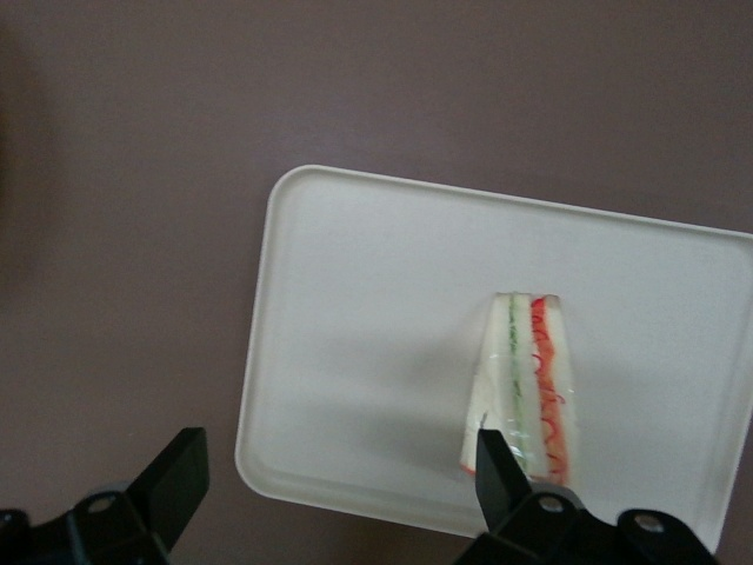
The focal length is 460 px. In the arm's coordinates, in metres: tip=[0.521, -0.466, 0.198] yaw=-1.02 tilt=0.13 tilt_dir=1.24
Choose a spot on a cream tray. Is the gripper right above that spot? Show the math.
Cream tray: pixel (365, 318)
Going straight down, the gripper lands at: (383, 338)
Offset right in the image ≈ -0.013 m
Offset up in the image ≈ 0.016 m
Image right, in the arm's axes = (cos(yaw), sin(yaw)) = (cos(-1.02), sin(-1.02)) = (0.523, -0.852)
Image up, in the arm's axes = (-sin(yaw), cos(yaw)) = (0.852, 0.523)
Move = offset right × image right + offset up × image up = -0.013 × (0.523, -0.852) + 0.016 × (0.852, 0.523) = (0.007, 0.019) m
New position = tip + move = (0.521, -0.466) + (0.007, 0.019) = (0.528, -0.447) m
Length of the move = √(0.007² + 0.019²) = 0.02025 m
Lined up (within 0.02 m)? 0.02025 ≥ 0.02, so no
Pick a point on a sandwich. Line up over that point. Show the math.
Sandwich: pixel (530, 383)
Going straight down, the gripper lands at: (383, 338)
Offset right in the image ≈ 0.099 m
Offset up in the image ≈ -0.017 m
Image right, in the arm's axes = (cos(yaw), sin(yaw)) = (cos(-1.02), sin(-1.02)) = (0.523, -0.852)
Image up, in the arm's axes = (-sin(yaw), cos(yaw)) = (0.852, 0.523)
Move = offset right × image right + offset up × image up = 0.099 × (0.523, -0.852) + (-0.017) × (0.852, 0.523) = (0.037, -0.093) m
New position = tip + move = (0.521, -0.466) + (0.037, -0.093) = (0.558, -0.559) m
Length of the move = √(0.037² + (-0.093)²) = 0.100 m
Lined up to begin with (within 0.02 m)? 0.100 ≥ 0.02, so no
